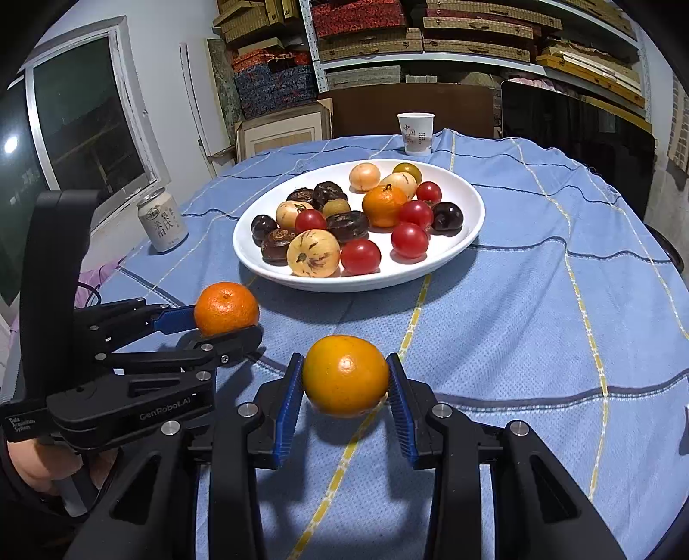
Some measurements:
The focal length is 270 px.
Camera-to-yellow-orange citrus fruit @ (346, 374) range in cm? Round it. 10
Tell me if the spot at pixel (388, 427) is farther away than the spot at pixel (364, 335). No.
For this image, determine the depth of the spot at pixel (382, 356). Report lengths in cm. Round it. 11
